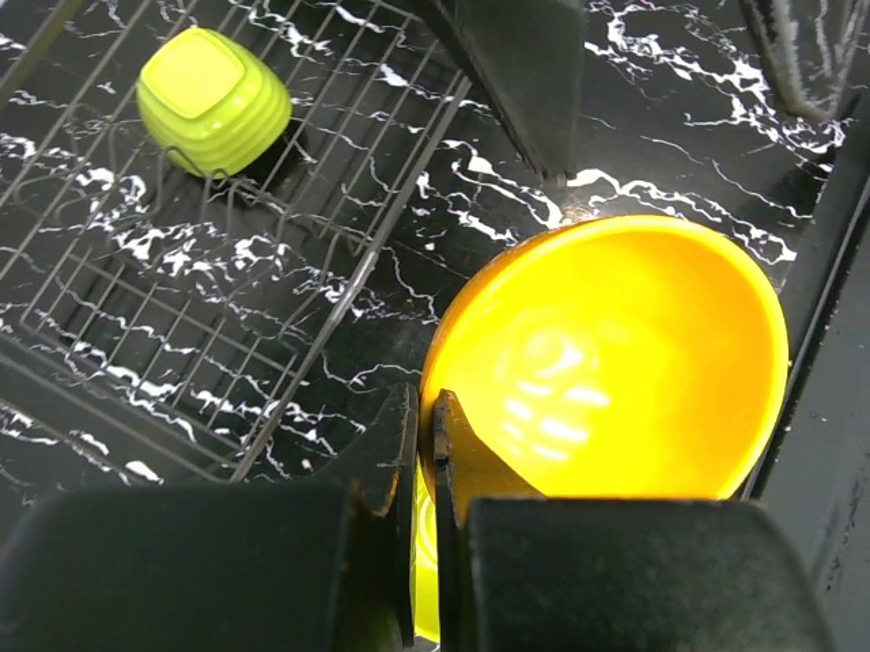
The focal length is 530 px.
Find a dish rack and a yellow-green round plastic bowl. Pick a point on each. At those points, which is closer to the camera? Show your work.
Dish rack: at (173, 302), depth ≈ 41.0 cm
Yellow-green round plastic bowl: at (212, 102), depth ≈ 36.9 cm
Comparison: 36.9 < 41.0
Closer: yellow-green round plastic bowl
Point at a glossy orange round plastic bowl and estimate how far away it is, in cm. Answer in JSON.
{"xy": [612, 353], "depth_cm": 18.2}
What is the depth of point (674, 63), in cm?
44.4
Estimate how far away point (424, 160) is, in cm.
42.9
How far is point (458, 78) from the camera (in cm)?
44.3
